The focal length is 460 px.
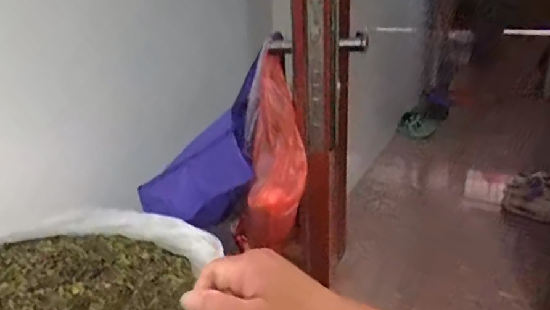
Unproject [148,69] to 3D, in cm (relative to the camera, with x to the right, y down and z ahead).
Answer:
(-35.8, -24.3, 129.8)

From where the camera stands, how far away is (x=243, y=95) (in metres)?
0.781

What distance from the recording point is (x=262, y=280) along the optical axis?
12.90 inches

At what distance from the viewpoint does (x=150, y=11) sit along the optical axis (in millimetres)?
1223

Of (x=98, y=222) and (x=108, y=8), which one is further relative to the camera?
(x=108, y=8)

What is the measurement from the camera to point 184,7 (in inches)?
46.62

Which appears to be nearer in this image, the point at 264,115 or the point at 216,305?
the point at 216,305

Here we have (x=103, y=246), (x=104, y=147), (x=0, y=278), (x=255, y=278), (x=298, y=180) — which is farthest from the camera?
(x=104, y=147)

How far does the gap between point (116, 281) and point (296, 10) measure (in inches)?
17.09

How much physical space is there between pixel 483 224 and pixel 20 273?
1477 mm

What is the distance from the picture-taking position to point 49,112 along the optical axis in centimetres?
133.2

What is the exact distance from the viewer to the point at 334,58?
0.703 m

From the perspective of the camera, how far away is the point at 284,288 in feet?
1.077

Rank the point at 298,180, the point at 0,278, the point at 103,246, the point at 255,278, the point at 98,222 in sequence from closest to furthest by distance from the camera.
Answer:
1. the point at 255,278
2. the point at 0,278
3. the point at 103,246
4. the point at 98,222
5. the point at 298,180

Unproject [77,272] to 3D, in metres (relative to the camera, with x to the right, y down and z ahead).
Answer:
(-0.188, 0.112, 0.435)

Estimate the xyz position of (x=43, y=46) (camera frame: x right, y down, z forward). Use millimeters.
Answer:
(-648, -303, 1278)

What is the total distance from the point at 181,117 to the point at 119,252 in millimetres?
933

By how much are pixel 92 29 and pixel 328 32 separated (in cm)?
86.2

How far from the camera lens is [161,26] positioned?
123.7 centimetres

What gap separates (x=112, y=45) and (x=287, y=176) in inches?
32.22

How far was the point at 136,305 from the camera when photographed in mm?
426

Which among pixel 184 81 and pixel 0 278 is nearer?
pixel 0 278

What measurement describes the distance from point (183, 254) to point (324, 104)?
32.9 centimetres
